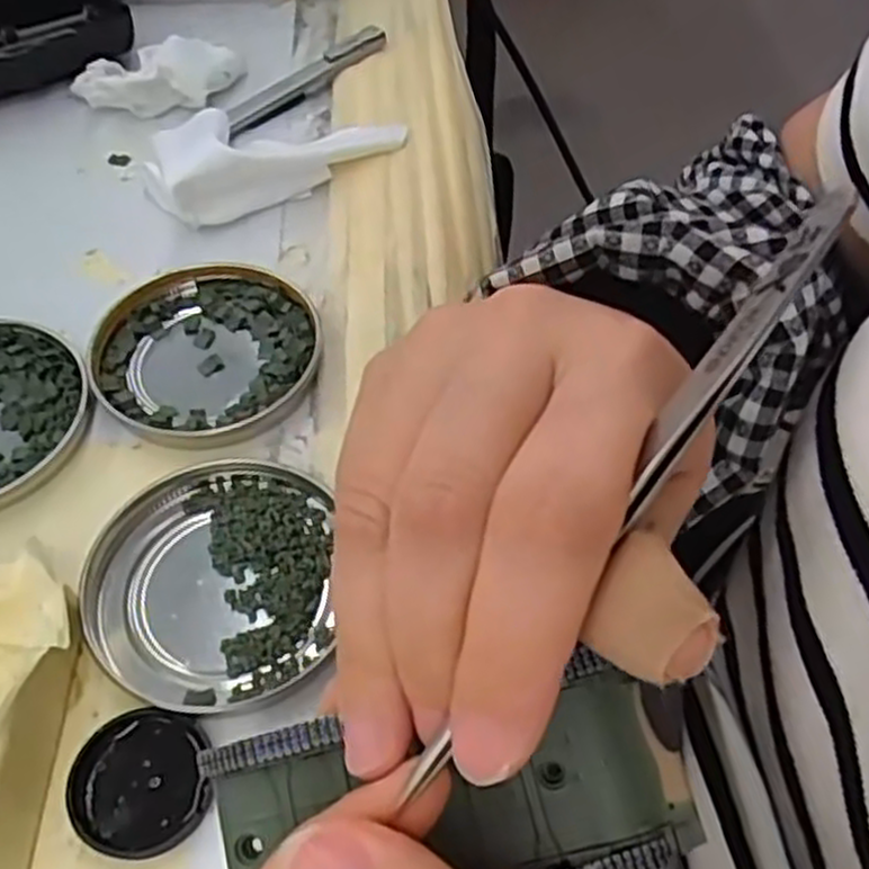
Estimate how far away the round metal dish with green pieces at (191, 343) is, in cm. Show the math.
Edges: (89, 354), (321, 354)
Actual size ≈ 8.2 cm
Size in the image = 321 − 89 = 232 px
Focal length ≈ 880 px
Depth = focal length × actual size ÷ size in the image = 880 × 8.2 ÷ 232 = 31.1 cm
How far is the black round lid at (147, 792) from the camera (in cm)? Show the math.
Edges: (140, 708), (140, 859)
Actual size ≈ 3.9 cm
Size in the image = 859 − 708 = 151 px
Depth = focal length × actual size ÷ size in the image = 880 × 3.9 ÷ 151 = 22.7 cm
